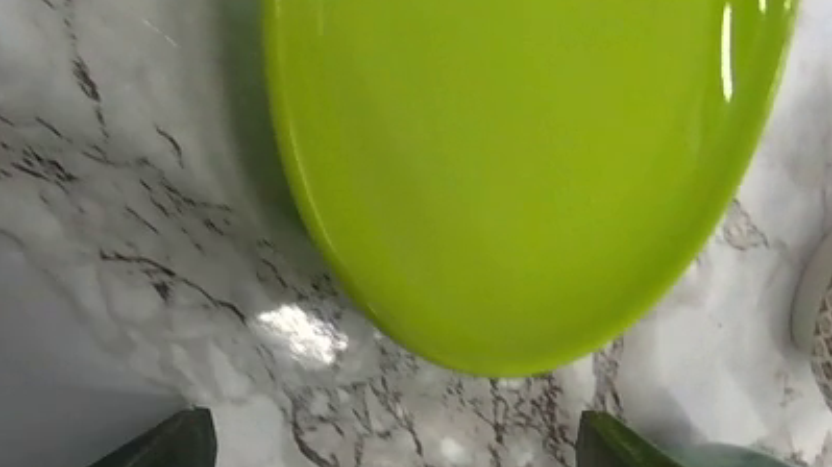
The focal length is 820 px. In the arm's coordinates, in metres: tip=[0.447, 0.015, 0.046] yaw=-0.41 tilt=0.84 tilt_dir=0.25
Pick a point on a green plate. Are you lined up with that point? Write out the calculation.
Green plate: pixel (532, 15)
Spot straight below the gripper: (310, 381)
Gap right in the image ≈ 0.054 m
Gap up in the image ≈ 0.069 m
Image right, in the arm's axes = (cos(yaw), sin(yaw)) = (cos(-0.41), sin(-0.41)) = (0.917, -0.399)
Image up, in the arm's axes = (-sin(yaw), cos(yaw)) = (0.399, 0.917)
Move = gap right · image right + gap up · image up = 0.054 · (0.917, -0.399) + 0.069 · (0.399, 0.917) = (0.077, 0.042) m
Goal = tip + move = (0.447, 0.015) + (0.077, 0.042) = (0.524, 0.057) m
Distance to move = √(0.077² + 0.042²) = 0.088 m
Lined up (within 0.02 m)? 0.088 ≥ 0.02, so no
